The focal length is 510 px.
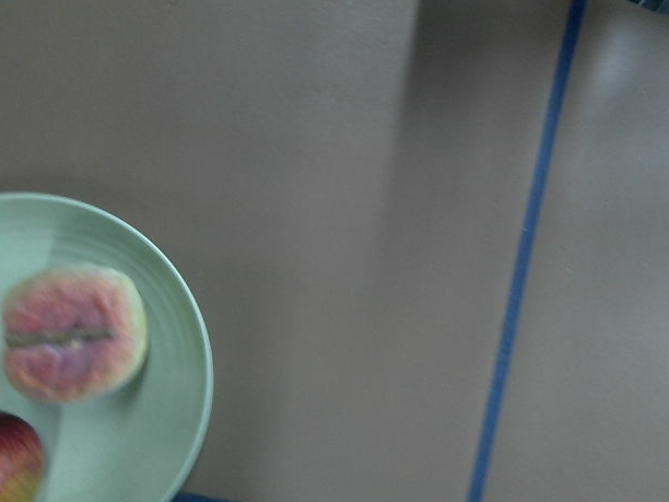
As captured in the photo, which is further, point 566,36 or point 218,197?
point 566,36

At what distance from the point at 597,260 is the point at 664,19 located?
0.191 meters

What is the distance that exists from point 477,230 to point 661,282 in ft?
0.462

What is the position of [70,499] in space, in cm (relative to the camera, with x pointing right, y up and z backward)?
(-16.4, -15.4, -31.3)

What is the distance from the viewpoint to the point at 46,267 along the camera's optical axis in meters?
0.323

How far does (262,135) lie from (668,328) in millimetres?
318

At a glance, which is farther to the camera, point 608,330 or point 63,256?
point 608,330

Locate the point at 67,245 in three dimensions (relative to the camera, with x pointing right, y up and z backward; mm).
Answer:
(-169, 3, -321)

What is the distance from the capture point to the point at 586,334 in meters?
0.353

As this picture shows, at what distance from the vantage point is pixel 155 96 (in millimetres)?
342

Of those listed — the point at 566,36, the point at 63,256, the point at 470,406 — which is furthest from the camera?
the point at 566,36

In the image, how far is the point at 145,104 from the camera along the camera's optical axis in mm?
341

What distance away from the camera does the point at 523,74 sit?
0.362 meters

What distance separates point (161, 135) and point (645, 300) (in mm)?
357

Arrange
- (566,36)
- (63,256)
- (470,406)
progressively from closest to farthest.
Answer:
(63,256) → (470,406) → (566,36)

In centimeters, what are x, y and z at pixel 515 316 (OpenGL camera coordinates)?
(12.6, -4.6, -35.0)

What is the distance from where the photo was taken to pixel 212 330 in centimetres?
33.4

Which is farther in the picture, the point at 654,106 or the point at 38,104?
the point at 654,106

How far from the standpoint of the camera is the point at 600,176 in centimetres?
36.2

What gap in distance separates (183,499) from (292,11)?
1.101 ft

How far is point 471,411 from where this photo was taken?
34.4 cm

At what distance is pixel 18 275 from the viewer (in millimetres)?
321

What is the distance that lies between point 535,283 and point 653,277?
0.088 metres
